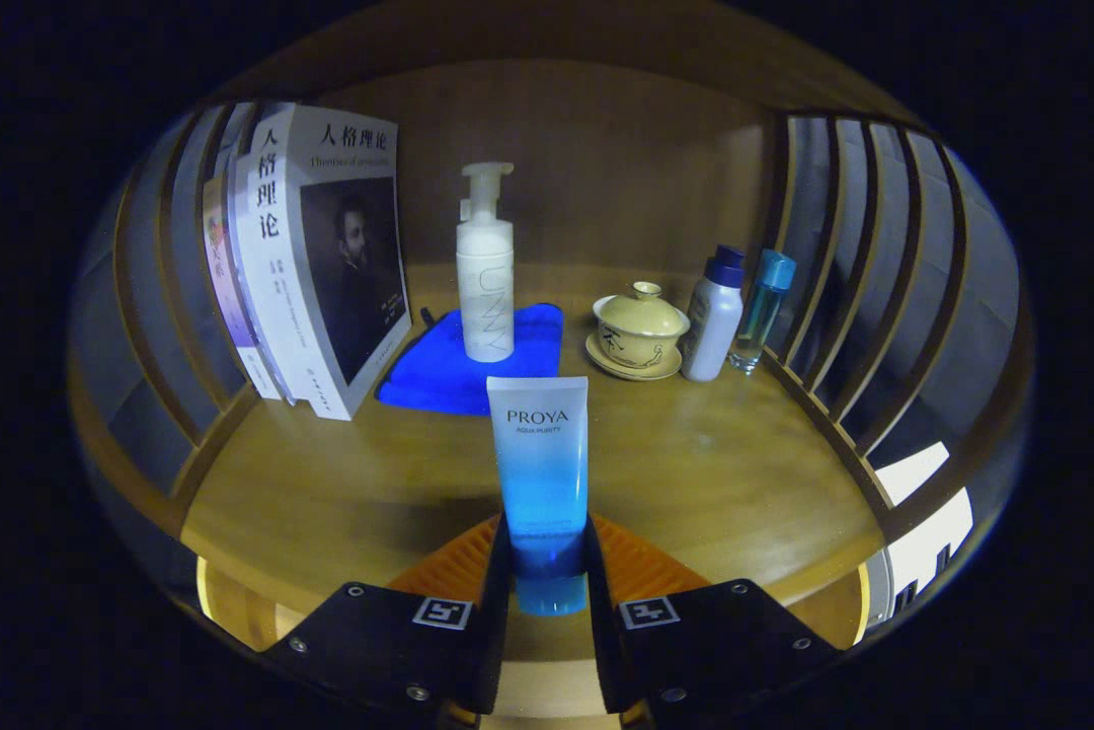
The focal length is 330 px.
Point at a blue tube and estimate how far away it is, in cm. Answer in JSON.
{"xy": [539, 456], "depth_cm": 11.0}
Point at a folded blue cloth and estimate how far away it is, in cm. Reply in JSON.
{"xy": [456, 375], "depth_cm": 24.3}
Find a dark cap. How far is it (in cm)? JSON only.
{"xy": [726, 273], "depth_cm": 22.4}
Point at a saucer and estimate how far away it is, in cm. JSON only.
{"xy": [636, 372], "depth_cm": 27.0}
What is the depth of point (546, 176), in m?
0.26
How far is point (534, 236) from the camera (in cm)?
30.4
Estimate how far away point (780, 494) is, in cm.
17.9
